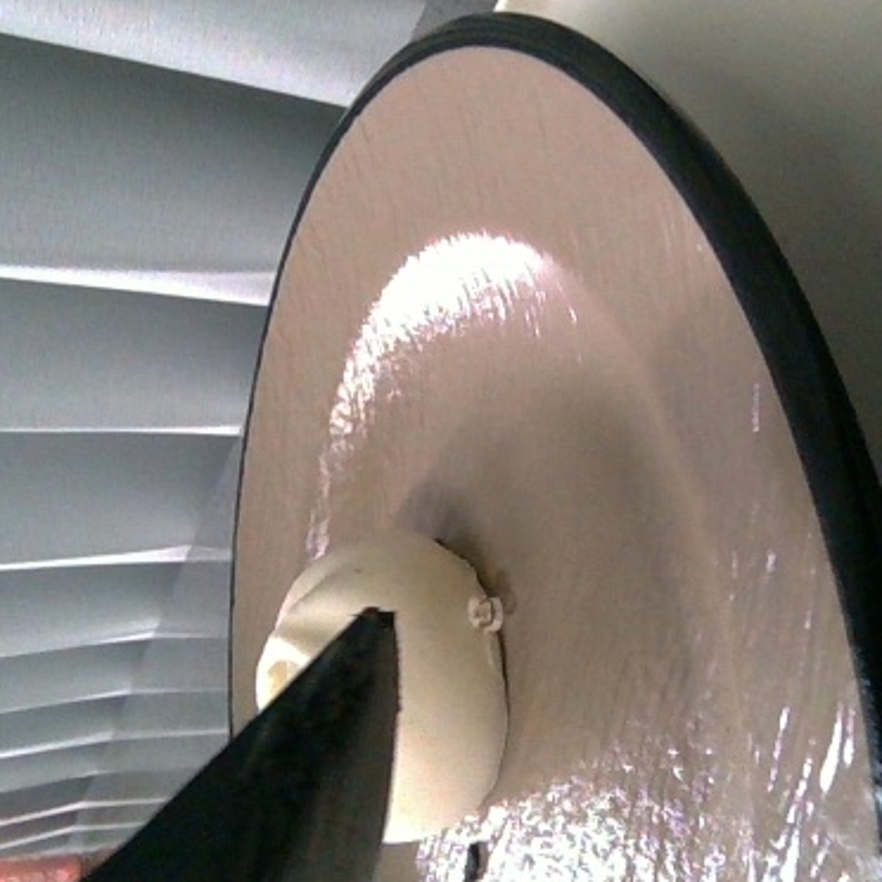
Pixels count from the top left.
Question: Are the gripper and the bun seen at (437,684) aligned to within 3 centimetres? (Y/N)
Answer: N

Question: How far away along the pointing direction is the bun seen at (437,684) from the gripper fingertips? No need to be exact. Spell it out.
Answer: four centimetres

